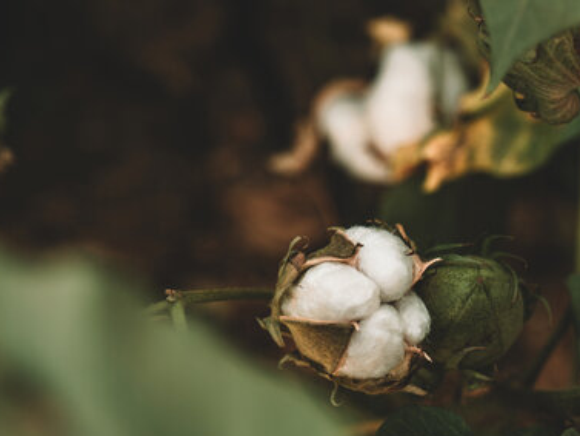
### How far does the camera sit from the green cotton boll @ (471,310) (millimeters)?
The green cotton boll @ (471,310) sits about 297 millimeters away.

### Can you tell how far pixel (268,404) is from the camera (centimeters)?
It's about 20.9 centimeters away.

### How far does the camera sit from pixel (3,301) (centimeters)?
20.4 centimeters, roughly.

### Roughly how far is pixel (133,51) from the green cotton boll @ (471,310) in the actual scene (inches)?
Around 11.7 inches, point to point.

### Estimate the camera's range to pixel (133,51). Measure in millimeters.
Its depth is about 528 millimeters.

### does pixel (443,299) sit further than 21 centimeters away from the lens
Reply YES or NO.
YES.

